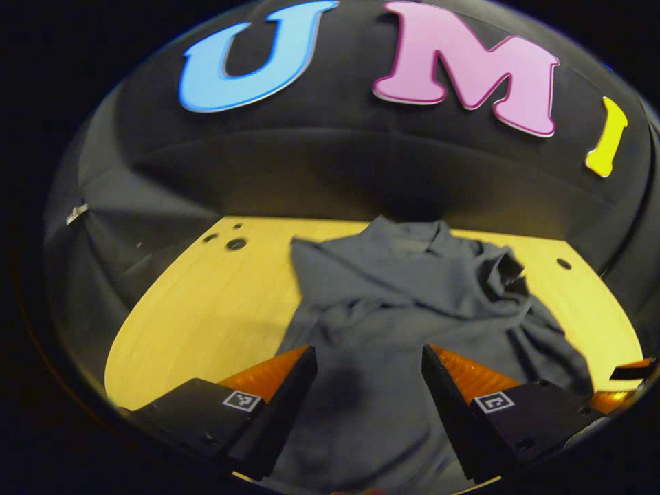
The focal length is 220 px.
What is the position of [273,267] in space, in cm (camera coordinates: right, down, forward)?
(-10.6, 4.2, 39.8)

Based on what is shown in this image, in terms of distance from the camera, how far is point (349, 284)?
0.282 meters

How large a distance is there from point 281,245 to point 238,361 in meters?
0.285

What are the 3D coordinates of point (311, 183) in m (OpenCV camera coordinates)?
(-0.044, -0.154, 0.450)

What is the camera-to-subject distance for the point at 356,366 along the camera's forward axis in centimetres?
21.2

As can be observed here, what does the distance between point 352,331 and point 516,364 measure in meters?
0.222

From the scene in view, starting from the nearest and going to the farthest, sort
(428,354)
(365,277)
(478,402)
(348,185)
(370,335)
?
1. (478,402)
2. (428,354)
3. (370,335)
4. (365,277)
5. (348,185)

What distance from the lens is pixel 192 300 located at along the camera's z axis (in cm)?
33.3

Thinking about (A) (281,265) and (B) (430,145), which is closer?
(B) (430,145)

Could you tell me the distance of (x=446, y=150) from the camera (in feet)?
1.035

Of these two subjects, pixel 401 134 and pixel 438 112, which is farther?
pixel 401 134

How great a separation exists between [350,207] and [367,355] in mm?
361

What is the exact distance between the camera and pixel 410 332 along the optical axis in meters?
0.236

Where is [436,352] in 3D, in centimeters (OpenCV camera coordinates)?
(6.6, 7.8, 11.4)

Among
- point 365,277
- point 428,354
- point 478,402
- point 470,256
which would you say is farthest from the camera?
point 470,256

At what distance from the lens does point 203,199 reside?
54.6 cm

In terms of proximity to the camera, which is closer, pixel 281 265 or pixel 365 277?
pixel 365 277

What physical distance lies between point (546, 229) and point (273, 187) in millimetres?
702

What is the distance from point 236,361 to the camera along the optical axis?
0.232m

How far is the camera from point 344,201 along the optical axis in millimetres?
475

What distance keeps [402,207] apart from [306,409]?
1.462 feet

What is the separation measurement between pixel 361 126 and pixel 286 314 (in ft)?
1.178

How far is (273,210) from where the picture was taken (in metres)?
0.551
